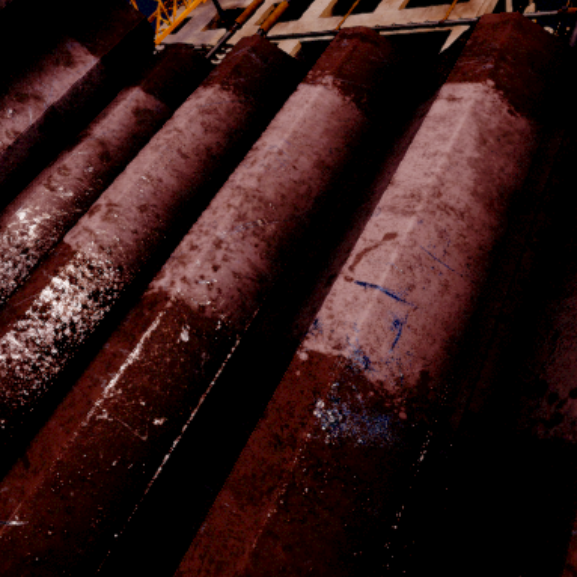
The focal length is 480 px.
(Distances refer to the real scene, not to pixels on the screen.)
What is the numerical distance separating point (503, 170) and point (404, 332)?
537 millimetres

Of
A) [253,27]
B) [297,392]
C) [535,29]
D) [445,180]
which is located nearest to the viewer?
[297,392]

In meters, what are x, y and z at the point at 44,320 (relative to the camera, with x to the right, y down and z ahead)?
(-0.76, 0.09, 1.45)

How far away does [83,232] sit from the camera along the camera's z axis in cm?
156

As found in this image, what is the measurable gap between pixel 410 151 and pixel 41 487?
1189 millimetres

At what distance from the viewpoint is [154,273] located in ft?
5.07

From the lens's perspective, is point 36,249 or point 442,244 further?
point 36,249

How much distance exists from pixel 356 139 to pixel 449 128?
37 cm

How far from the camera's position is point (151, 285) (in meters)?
1.31

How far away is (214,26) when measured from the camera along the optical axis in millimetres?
27382

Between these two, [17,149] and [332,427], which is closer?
[332,427]

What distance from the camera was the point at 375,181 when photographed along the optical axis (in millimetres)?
1355

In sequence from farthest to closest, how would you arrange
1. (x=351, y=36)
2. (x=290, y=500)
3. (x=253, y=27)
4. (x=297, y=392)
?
(x=253, y=27) > (x=351, y=36) > (x=297, y=392) > (x=290, y=500)

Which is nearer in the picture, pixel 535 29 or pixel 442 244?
pixel 442 244

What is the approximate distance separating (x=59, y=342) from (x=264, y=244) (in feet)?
2.31

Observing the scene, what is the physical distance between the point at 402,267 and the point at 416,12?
22.0 m

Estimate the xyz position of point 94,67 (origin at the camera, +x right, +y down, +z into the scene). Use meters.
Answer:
(-0.91, -1.03, 2.04)

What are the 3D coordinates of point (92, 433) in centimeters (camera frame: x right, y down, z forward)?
(-46, 33, 113)

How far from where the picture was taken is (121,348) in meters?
1.21

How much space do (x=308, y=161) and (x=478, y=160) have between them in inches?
19.2

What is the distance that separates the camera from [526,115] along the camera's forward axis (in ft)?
4.42

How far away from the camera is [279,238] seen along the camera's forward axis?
4.58ft

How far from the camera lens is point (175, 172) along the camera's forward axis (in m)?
1.70
